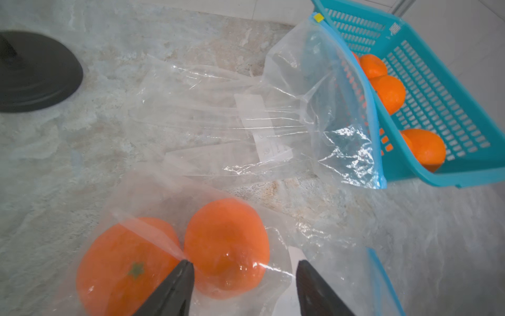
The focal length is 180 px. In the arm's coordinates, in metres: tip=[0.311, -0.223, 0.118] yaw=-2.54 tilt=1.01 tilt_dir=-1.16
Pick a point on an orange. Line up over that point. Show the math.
Orange: pixel (235, 263)
Where the gripper would land: (229, 264)
Gap right in the picture ≈ 0.005 m
Gap up in the picture ≈ 0.000 m
Picture right, in the arm's axes = (cos(yaw), sin(yaw)) = (cos(-2.54), sin(-2.54)) = (-0.824, -0.566)
Picture up, in the arm's axes = (-sin(yaw), cos(yaw)) = (0.566, -0.824)
Move = gap right · picture right + gap up · picture up = 0.005 · (-0.824, -0.566) + 0.000 · (0.566, -0.824) = (-0.004, -0.003) m
Goal = tip + move = (0.311, -0.223) + (-0.004, -0.003) = (0.307, -0.226) m
Length of the move = √((-0.004)² + (-0.003)²) = 0.005 m
Lined up to begin with (within 0.02 m)? 0.005 < 0.02, so yes
